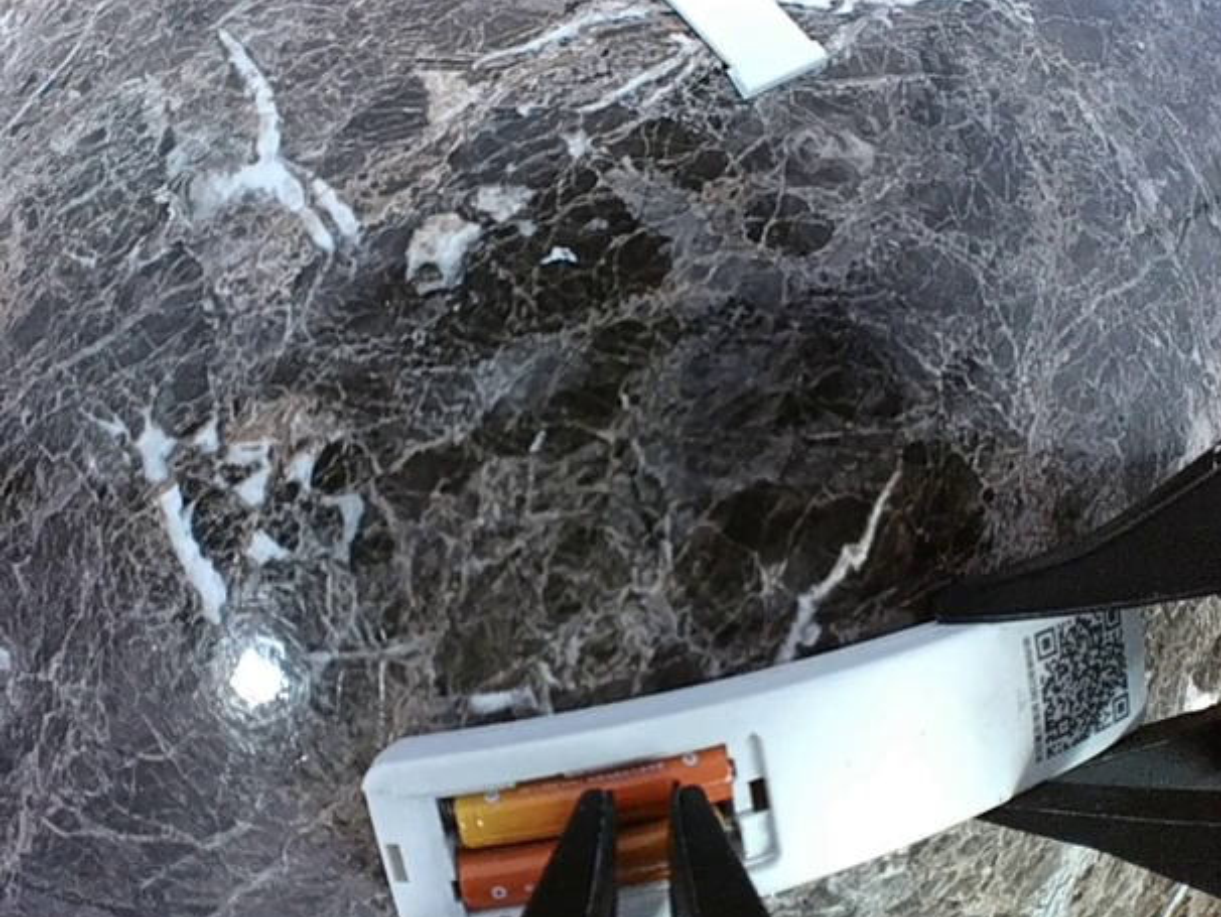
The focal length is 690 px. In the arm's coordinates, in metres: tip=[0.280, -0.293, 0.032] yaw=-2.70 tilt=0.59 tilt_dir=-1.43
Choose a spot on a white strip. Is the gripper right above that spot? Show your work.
White strip: at (738, 23)
Where the gripper would land: (642, 810)
Error right in the picture ≈ 0.030 m
Error up in the picture ≈ 0.156 m
Picture right, in the arm's axes = (cos(yaw), sin(yaw)) = (cos(-2.70), sin(-2.70)) = (-0.904, -0.427)
Picture up, in the arm's axes = (-sin(yaw), cos(yaw)) = (0.427, -0.904)
Move = error right * picture right + error up * picture up = 0.030 * (-0.904, -0.427) + 0.156 * (0.427, -0.904) = (0.039, -0.154) m
Goal = tip + move = (0.280, -0.293) + (0.039, -0.154) = (0.319, -0.447) m
Length of the move = sqrt(0.039^2 + (-0.154)^2) = 0.159 m
Lined up (within 0.02 m)? 0.159 >= 0.02, so no
